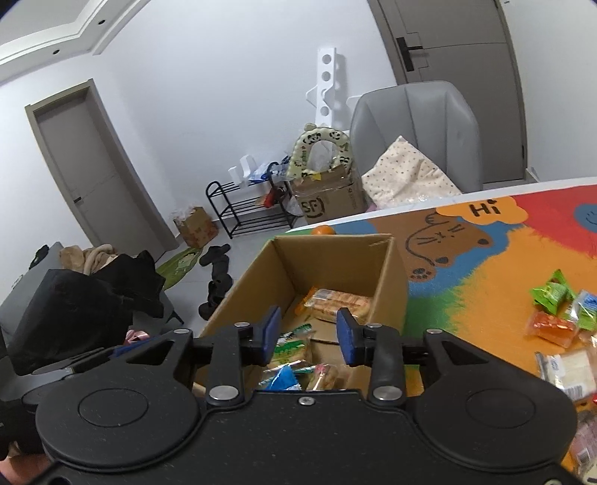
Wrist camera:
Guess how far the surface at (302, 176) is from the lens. 1.70 meters
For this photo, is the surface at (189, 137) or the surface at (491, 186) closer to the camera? the surface at (491, 186)
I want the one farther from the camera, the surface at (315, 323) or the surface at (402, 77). the surface at (402, 77)
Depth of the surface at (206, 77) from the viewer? 1.73 meters
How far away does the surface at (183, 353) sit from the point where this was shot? 0.07 meters
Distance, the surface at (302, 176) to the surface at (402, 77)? 0.93 meters
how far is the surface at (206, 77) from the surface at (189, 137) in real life 0.56 meters
